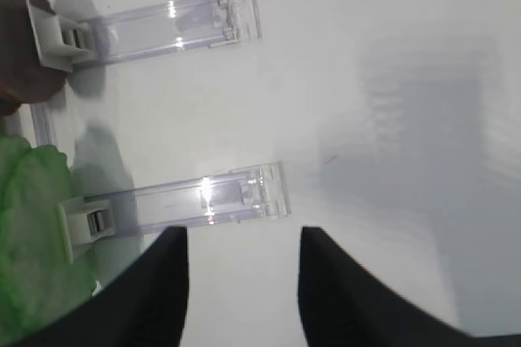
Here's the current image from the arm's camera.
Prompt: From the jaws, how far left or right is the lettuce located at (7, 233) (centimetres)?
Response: left: 12.1

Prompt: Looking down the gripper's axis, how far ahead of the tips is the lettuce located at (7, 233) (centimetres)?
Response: 8.9

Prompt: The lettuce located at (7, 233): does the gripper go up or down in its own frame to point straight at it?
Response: down

